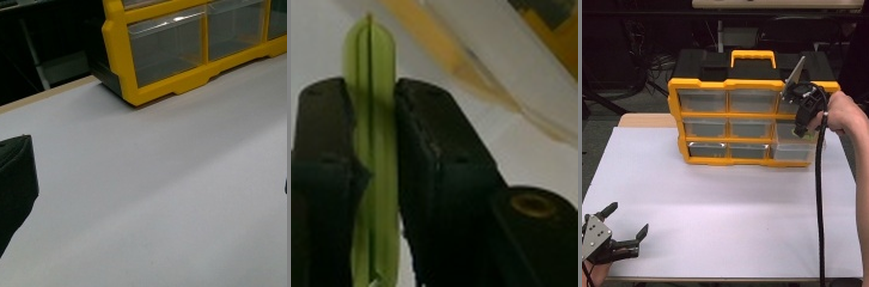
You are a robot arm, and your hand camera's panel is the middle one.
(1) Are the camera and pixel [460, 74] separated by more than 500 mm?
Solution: No.
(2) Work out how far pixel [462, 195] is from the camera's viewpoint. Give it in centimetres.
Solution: About 7.8 cm.
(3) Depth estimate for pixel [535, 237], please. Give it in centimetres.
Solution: About 6.9 cm.
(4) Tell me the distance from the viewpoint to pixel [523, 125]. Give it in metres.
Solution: About 0.338 m.
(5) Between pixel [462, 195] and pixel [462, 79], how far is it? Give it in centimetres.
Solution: About 23.9 cm.
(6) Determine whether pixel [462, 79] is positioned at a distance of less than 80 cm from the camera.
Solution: Yes.
